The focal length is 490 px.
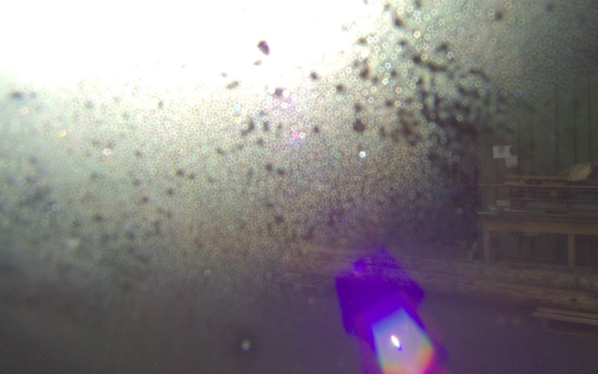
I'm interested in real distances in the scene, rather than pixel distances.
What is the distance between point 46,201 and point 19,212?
211 cm

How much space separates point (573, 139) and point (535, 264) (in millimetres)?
1912

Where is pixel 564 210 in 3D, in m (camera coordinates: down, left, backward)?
(0.27, -3.21, -5.79)

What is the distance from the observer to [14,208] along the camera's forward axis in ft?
54.4

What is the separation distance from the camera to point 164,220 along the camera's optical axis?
1188cm

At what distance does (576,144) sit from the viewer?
707 cm

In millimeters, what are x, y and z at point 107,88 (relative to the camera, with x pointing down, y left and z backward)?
(-3956, 7961, -20680)

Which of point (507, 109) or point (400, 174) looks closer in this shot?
point (507, 109)

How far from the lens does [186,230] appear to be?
37.0ft

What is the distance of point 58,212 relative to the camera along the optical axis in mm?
16932

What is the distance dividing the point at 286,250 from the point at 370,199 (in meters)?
1.92

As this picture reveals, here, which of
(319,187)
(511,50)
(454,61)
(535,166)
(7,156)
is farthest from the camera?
(7,156)

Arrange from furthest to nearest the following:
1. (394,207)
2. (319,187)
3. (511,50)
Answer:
(394,207)
(319,187)
(511,50)

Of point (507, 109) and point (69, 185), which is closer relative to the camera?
point (507, 109)

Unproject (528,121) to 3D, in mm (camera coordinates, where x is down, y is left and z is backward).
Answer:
(-986, -3624, -7528)

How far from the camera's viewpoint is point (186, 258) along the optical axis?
29.4 feet

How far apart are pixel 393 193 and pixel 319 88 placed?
8.63m

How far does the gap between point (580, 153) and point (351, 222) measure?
4016 millimetres

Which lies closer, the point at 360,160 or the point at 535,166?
the point at 535,166

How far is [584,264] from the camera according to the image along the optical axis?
7.05 m

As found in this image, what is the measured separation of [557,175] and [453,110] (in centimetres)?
1425

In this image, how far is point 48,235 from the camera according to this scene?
12823 millimetres

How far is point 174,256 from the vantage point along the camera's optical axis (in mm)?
9255
